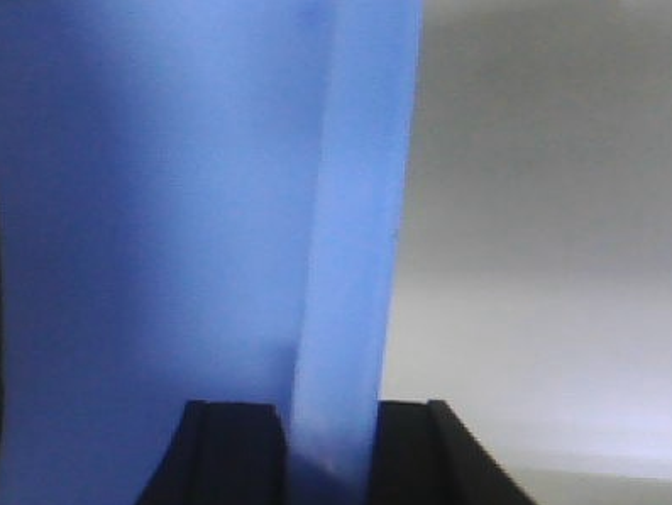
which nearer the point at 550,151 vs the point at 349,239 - The point at 349,239
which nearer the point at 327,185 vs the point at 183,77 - The point at 327,185
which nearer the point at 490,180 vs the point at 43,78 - The point at 43,78
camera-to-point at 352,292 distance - 10.8 cm
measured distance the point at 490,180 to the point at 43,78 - 107.8 cm
